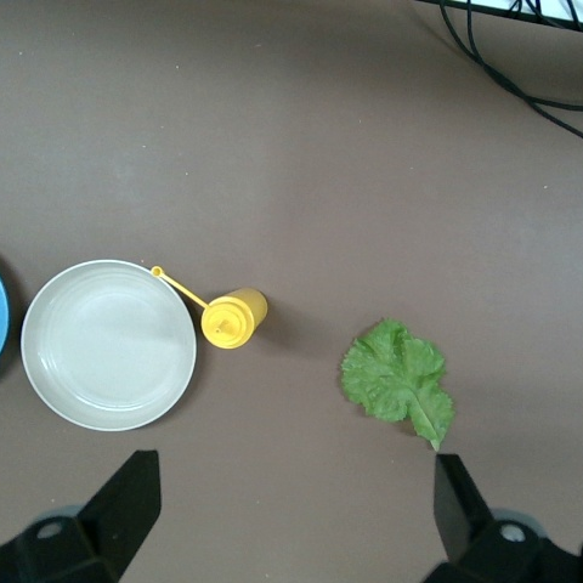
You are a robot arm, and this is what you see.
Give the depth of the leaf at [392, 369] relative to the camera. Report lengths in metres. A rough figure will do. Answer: 0.57m.
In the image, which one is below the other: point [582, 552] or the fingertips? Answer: Point [582, 552].
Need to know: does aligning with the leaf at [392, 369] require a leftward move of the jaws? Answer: Nope.
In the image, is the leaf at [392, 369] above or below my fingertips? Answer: Above.
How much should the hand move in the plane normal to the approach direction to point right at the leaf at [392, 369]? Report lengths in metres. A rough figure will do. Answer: 0.09m right, 0.08m down.
